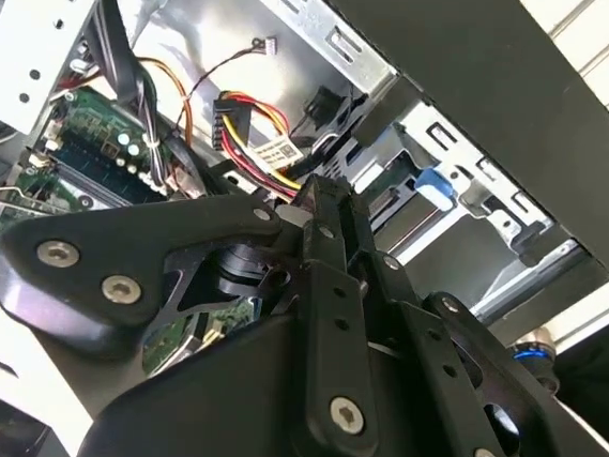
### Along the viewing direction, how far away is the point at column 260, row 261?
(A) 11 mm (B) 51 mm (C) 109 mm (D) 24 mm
(C)

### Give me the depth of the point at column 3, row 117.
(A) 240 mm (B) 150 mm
(B)

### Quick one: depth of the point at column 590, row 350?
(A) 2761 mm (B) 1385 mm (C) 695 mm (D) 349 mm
(C)

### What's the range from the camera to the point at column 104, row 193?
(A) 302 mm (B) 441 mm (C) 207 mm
(A)

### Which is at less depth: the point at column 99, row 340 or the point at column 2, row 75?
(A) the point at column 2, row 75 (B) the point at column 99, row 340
(B)

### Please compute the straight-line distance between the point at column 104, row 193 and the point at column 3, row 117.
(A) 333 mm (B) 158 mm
(B)

